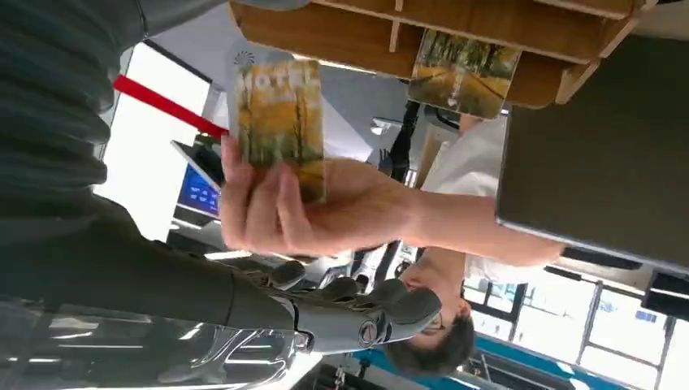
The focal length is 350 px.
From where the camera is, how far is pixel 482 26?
17.8 centimetres

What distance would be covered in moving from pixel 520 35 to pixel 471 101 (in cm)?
3.9

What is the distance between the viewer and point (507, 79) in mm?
192

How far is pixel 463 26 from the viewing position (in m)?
0.18

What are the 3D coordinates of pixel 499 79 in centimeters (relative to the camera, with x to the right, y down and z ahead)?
(8.5, -6.5, 19.2)

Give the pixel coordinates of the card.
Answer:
[279,122]

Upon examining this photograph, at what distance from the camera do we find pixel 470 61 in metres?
0.19

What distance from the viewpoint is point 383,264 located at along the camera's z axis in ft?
6.60

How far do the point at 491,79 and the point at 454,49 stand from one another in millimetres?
27

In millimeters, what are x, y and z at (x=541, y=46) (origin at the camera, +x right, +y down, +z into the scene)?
(98, -76, 174)

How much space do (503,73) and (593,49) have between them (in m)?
0.04

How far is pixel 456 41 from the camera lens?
0.634 feet

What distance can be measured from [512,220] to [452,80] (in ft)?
0.28

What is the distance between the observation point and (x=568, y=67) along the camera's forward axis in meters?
0.20

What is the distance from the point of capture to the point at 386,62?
215 millimetres
